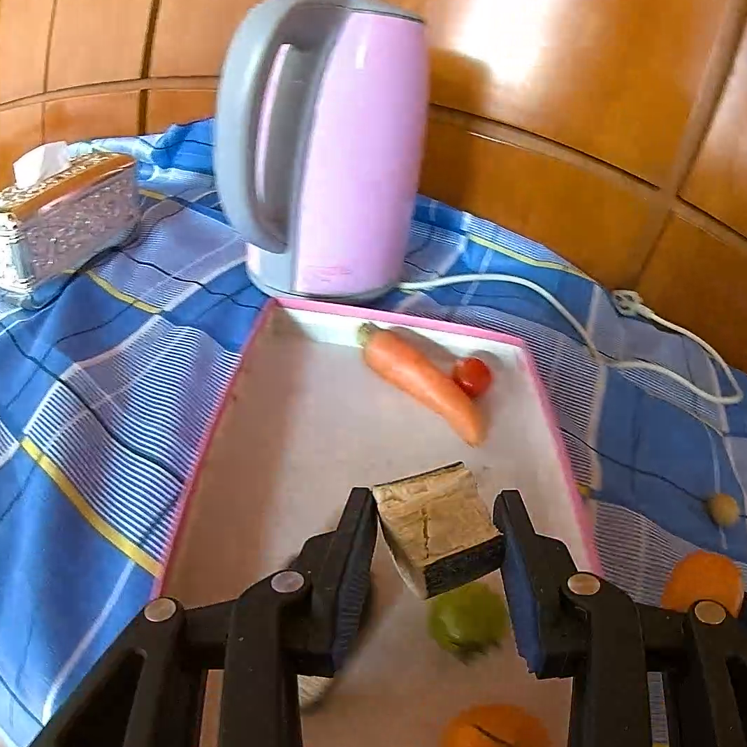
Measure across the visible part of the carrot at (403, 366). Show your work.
True size ≈ 10.3 cm
Opposite edges: (358, 332), (484, 428)
Size in the image = √((484 - 358)² + (428 - 332)²) = 158 px
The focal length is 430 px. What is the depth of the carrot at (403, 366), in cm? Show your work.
Depth = focal length × true size / size in the image = 430 × 10.3 / 158 = 28.0 cm
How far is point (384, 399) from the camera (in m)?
0.27
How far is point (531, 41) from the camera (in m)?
0.34
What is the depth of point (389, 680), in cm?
14.8
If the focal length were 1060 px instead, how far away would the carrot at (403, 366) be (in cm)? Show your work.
Depth = focal length × true size / size in the image = 1060 × 10.3 / 158 = 69.1 cm
